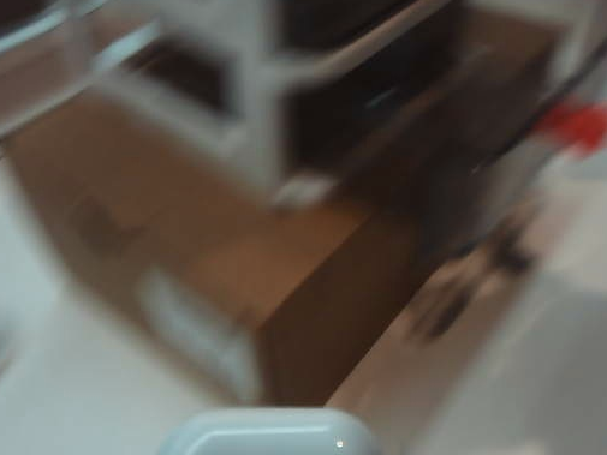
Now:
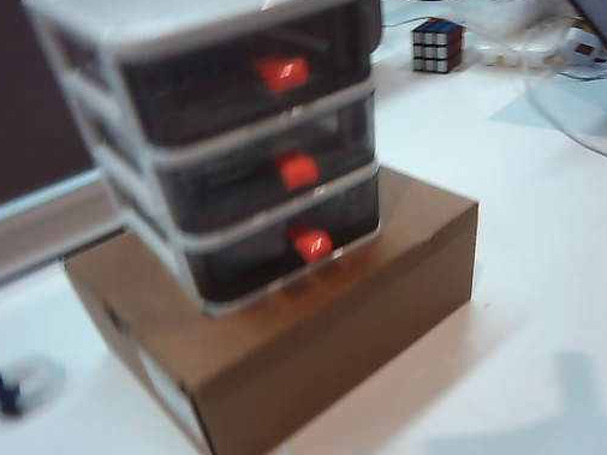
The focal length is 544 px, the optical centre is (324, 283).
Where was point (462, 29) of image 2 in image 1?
out of view
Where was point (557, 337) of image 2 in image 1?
out of view
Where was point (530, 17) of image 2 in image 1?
out of view
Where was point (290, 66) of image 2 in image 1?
out of view
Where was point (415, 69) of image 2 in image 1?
out of view
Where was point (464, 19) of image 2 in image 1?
out of view
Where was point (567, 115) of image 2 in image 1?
out of view
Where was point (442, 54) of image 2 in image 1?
out of view
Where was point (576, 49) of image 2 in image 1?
out of view
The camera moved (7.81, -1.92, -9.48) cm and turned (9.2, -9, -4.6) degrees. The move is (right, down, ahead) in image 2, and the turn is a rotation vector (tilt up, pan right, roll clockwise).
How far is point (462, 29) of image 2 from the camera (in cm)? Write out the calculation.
Match in image 1: out of view, so can't triangulate
Depth by eye ≈ 80.3 cm
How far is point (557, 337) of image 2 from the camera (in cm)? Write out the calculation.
Match in image 1: out of view, so can't triangulate
Depth by eye ≈ 39.2 cm
